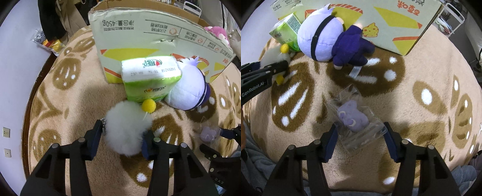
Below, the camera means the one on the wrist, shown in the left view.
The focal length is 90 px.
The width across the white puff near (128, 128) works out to 4.5 centimetres.
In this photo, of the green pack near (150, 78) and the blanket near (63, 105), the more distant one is the blanket.
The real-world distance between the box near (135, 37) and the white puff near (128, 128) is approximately 8.7 centimetres.
